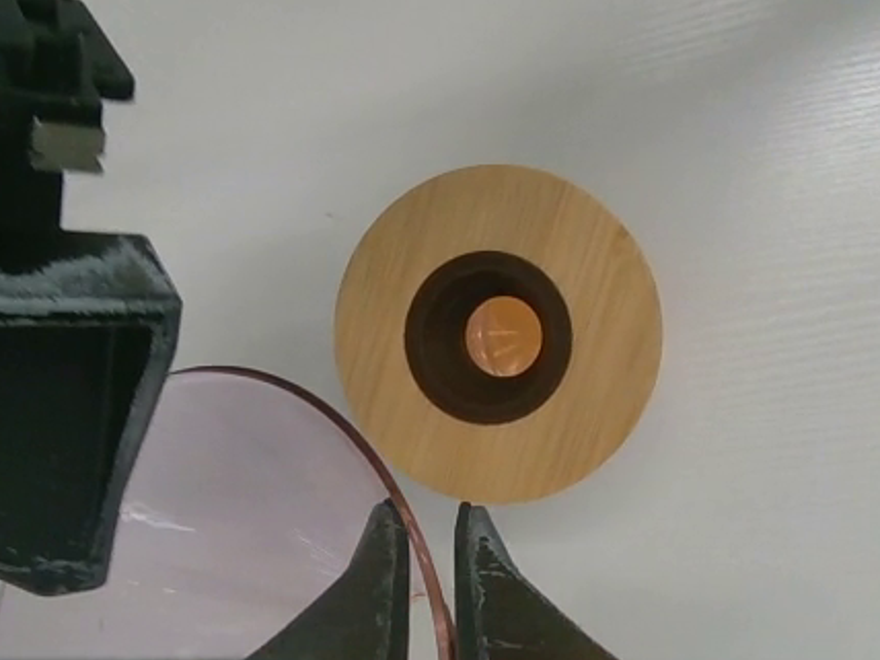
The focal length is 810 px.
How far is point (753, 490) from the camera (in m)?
0.396
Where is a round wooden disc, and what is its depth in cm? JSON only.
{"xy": [453, 424], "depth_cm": 29.3}
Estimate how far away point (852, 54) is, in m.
0.358
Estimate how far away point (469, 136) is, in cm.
41.7
